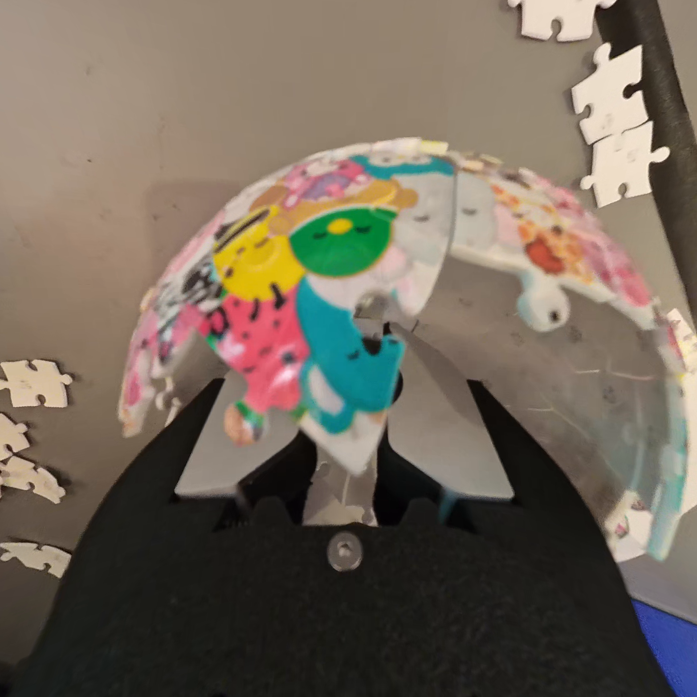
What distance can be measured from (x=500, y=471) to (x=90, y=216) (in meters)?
0.191

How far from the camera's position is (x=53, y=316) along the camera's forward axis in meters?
0.150

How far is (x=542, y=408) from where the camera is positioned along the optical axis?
0.097m

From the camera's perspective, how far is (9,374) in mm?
156

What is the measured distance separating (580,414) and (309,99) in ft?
0.507

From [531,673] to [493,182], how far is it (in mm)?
67

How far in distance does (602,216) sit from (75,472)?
1.077 feet

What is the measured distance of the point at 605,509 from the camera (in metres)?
0.068

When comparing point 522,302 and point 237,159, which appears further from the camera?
point 237,159

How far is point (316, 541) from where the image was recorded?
50mm

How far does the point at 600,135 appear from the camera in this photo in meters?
0.131

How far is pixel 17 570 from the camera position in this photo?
0.204 meters

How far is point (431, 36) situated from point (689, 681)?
0.386 metres

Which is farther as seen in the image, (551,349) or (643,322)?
(551,349)

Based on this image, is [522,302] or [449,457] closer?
[522,302]

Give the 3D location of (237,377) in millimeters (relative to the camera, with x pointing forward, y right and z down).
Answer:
(92, -35, 9)

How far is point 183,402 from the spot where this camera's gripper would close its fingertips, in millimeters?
78

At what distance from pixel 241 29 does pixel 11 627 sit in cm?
41.4

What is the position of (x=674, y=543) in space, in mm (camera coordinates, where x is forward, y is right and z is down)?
(223, 249, 149)

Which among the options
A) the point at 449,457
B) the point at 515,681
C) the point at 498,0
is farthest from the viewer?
the point at 498,0

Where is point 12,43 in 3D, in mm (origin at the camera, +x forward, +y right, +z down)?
(115, -132, -120)

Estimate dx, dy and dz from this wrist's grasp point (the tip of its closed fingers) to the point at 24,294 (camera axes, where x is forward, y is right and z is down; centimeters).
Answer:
(0.2, -16.1, -1.7)

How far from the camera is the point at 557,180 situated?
0.139 m

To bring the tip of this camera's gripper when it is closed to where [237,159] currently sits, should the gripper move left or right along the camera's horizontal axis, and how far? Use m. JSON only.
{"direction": "left", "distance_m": 0.049}

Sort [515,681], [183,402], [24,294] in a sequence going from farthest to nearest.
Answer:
1. [24,294]
2. [183,402]
3. [515,681]

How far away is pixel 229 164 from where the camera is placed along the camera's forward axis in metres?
0.132

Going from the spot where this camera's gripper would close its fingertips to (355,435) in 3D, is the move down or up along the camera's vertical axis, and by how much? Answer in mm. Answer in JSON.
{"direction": "down", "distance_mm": 21}
